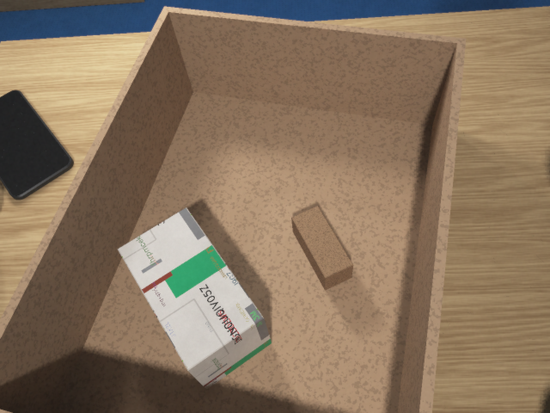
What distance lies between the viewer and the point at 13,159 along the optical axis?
1.891ft

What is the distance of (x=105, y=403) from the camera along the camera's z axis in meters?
0.438

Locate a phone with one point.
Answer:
[27,148]

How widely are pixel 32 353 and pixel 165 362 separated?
0.112 meters

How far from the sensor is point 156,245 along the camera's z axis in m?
0.428

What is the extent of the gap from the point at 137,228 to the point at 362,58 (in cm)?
28.8

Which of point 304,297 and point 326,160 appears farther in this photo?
point 326,160

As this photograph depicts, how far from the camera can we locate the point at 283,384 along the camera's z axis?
434 millimetres

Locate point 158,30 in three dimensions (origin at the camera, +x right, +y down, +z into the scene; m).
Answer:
(-0.116, -0.175, 0.501)

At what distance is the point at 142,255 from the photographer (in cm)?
42.4

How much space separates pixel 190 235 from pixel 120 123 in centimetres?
12.5

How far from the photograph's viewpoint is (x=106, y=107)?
617 mm

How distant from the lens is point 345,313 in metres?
0.461

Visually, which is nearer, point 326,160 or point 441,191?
point 441,191

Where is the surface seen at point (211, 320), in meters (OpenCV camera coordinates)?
(-0.049, 0.088, 0.391)

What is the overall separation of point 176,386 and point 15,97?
1.377 ft

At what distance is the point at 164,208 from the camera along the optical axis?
53.3cm

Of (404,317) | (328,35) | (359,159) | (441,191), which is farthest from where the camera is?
(359,159)
